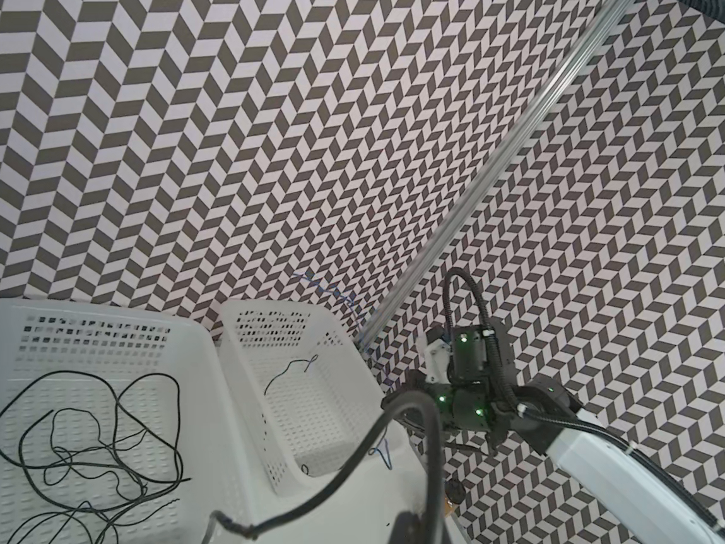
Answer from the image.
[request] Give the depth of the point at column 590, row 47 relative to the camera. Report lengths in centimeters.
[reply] 78.2cm, roughly.
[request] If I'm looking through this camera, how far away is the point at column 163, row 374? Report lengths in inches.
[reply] Roughly 28.5in.
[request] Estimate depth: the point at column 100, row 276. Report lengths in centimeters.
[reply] Somewhere near 66.5cm.
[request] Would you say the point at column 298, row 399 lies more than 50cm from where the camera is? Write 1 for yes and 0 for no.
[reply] 1
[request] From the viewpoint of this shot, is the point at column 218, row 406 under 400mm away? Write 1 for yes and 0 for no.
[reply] 0
